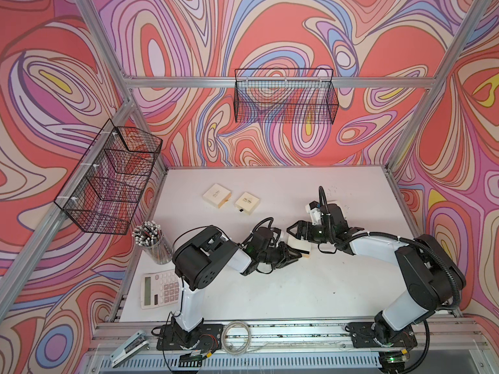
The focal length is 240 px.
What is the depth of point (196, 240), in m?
0.552
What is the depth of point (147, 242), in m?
0.764
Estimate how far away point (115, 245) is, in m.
0.873
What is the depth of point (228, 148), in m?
1.175
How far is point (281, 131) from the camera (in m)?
1.112
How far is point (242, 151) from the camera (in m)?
1.190
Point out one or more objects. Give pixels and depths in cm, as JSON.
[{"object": "cream jewelry box", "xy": [217, 195], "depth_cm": 106.5}, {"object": "white stapler on rail", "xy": [138, 342], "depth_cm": 71.0}, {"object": "coiled clear cable", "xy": [247, 329], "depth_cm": 74.6}, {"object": "small cream jewelry box", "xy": [247, 203], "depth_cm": 104.3}]
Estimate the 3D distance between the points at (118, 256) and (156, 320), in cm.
28.8
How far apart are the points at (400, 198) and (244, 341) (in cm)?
93.7
